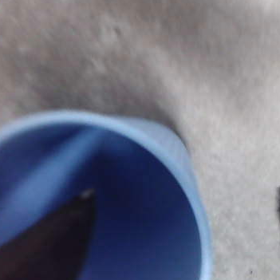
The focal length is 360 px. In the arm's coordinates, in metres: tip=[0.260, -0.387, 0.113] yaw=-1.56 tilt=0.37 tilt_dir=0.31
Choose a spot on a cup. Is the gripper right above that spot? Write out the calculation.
Cup: pixel (142, 232)
Where the gripper would land: (206, 161)
Offset right in the picture ≈ -0.027 m
Offset up in the picture ≈ -0.027 m
Picture right, in the arm's axes = (cos(yaw), sin(yaw)) = (cos(-1.56), sin(-1.56)) = (0.011, -1.000)
Picture up, in the arm's axes = (-sin(yaw), cos(yaw)) = (1.000, 0.011)
Move = offset right × picture right + offset up × picture up = -0.027 × (0.011, -1.000) + (-0.027) × (1.000, 0.011) = (-0.027, 0.027) m
Goal = tip + move = (0.260, -0.387) + (-0.027, 0.027) = (0.233, -0.360) m
Length of the move = √((-0.027)² + 0.027²) = 0.038 m
Lined up (within 0.02 m)? 0.038 ≥ 0.02, so no
